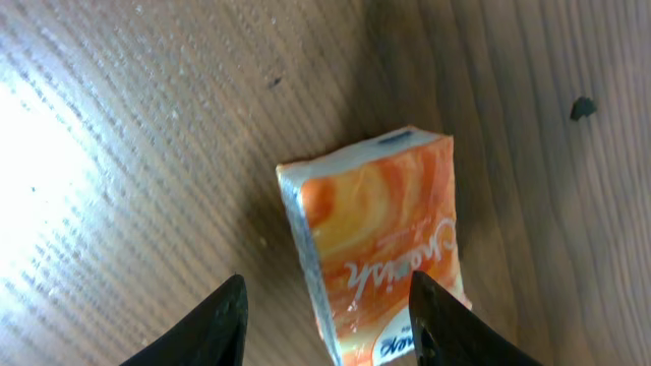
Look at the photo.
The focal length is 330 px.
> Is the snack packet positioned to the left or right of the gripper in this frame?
Right
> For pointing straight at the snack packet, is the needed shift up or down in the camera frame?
Up
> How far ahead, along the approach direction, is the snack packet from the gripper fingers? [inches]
0.4 inches
